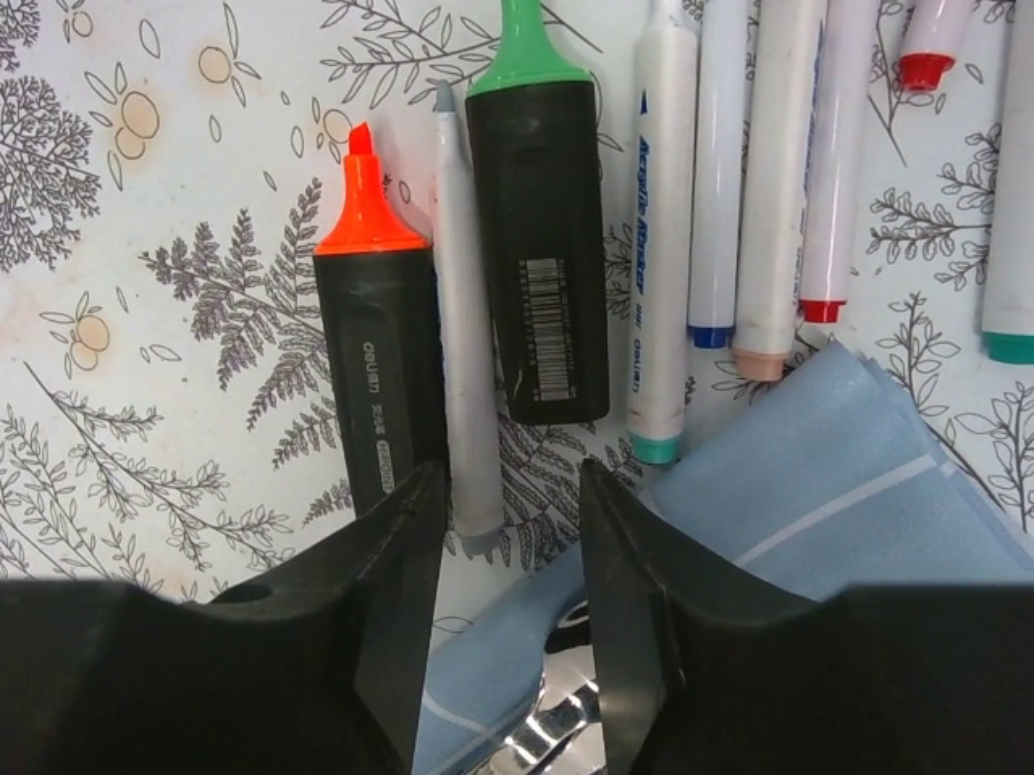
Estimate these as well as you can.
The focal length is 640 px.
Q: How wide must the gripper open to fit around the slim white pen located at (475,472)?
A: Somewhere near 1.1 cm.
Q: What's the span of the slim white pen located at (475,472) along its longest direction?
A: My estimate is 11.4 cm.
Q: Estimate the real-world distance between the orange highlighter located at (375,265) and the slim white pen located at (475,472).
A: Somewhere around 5.4 cm.
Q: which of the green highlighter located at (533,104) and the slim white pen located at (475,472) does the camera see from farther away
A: Farther: the slim white pen
